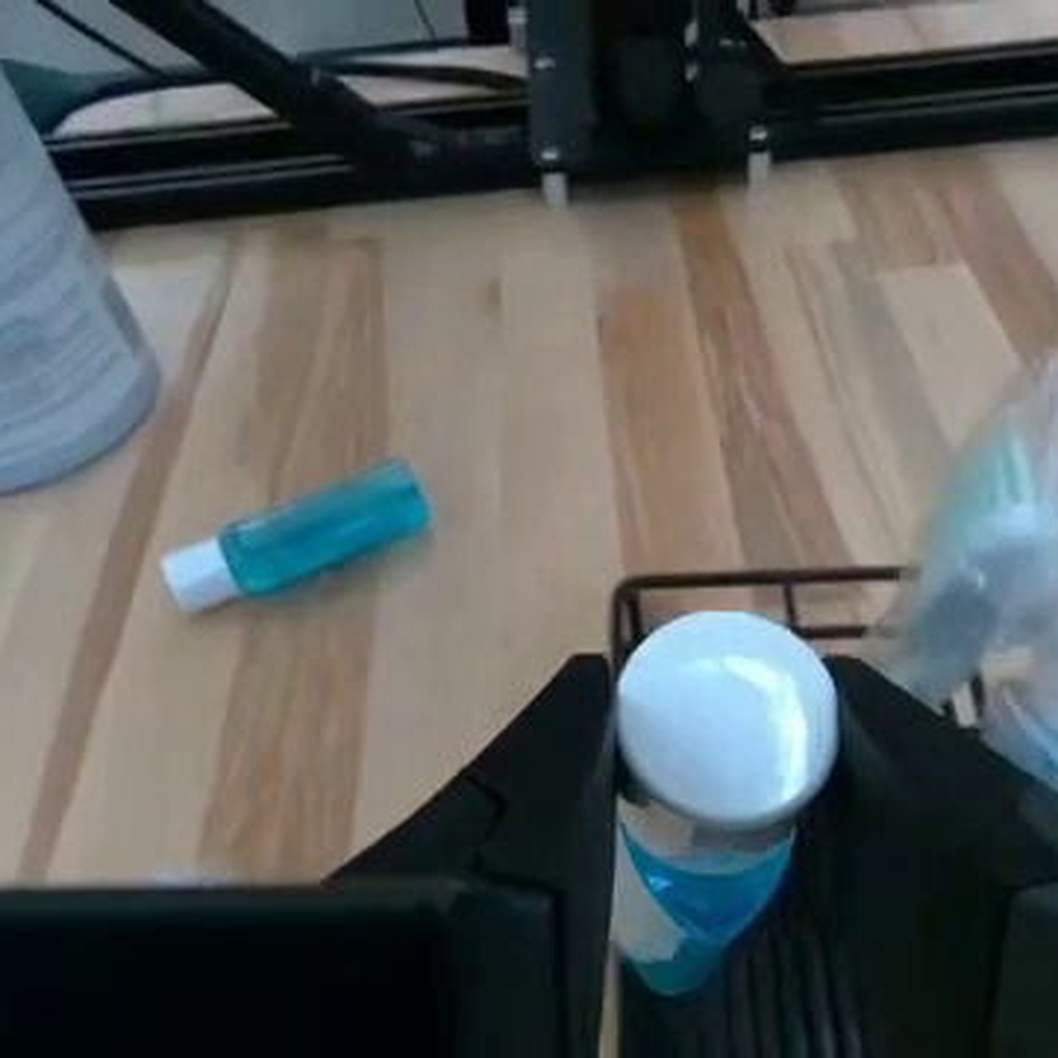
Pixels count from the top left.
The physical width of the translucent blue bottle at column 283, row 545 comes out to 2.6 cm.
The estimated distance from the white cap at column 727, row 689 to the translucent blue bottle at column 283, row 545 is 27.2 cm.
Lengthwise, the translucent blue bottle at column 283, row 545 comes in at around 9.0 cm.
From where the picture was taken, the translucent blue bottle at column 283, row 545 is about 33.2 cm away.
